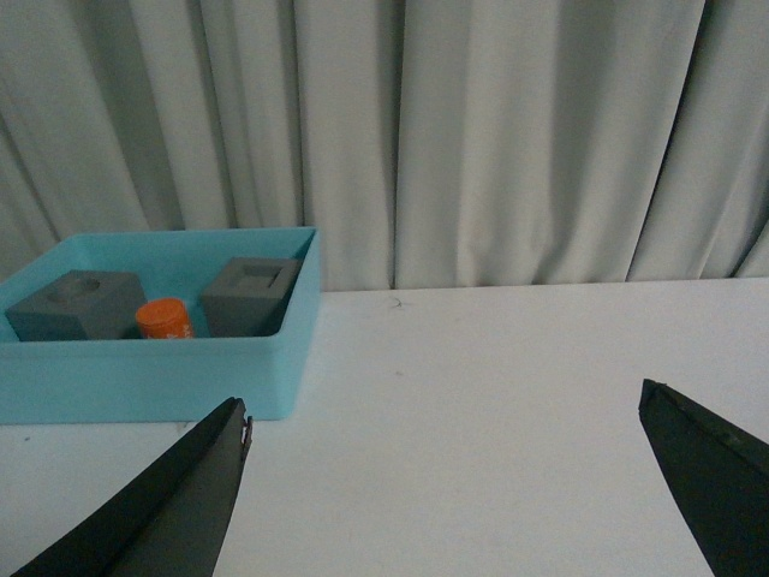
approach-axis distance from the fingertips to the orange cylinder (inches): 12
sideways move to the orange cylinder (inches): left: 9
